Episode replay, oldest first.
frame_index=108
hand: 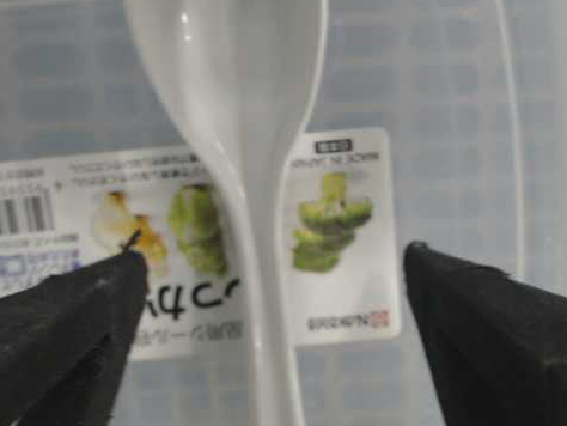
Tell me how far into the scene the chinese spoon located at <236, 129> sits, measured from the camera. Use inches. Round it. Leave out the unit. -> 7
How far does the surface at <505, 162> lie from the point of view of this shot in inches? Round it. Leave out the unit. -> 7
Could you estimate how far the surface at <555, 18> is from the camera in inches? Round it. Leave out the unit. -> 7
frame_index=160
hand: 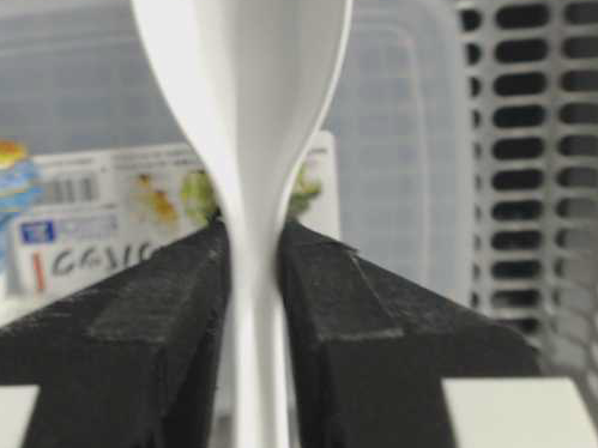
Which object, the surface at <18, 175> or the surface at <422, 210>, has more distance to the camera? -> surface at <422, 210>
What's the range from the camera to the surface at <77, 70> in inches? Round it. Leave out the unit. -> 10
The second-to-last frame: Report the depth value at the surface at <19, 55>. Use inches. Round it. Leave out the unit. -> 7
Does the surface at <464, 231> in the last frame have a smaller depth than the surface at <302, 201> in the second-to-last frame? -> Nope
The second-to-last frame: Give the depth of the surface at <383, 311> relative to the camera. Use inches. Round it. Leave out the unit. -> 7
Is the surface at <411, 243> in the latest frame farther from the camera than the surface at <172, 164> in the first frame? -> Yep
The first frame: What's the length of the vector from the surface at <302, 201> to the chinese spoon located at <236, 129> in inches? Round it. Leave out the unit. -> 1
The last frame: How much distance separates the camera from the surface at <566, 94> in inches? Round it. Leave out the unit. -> 13
